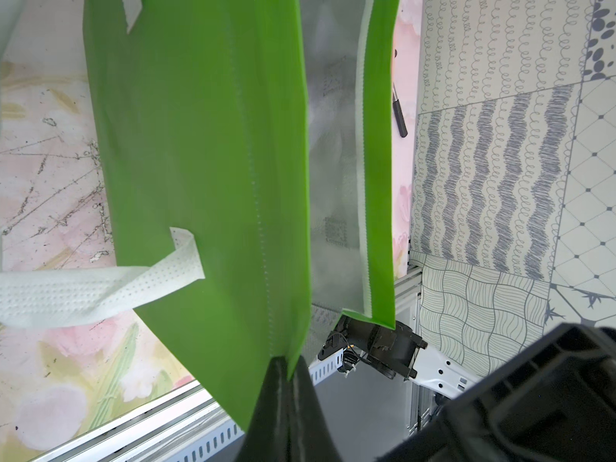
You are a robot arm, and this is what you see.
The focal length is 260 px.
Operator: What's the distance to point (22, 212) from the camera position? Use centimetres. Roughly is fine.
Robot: Approximately 22 cm.
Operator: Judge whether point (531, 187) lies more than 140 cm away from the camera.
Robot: Nope.
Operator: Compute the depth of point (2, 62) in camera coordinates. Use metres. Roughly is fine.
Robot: Approximately 0.20 m.
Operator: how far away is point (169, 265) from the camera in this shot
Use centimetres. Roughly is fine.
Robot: Approximately 11 cm.
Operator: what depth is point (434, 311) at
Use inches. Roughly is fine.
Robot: Approximately 30 in.
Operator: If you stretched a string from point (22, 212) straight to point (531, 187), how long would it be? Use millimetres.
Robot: Approximately 805 mm.
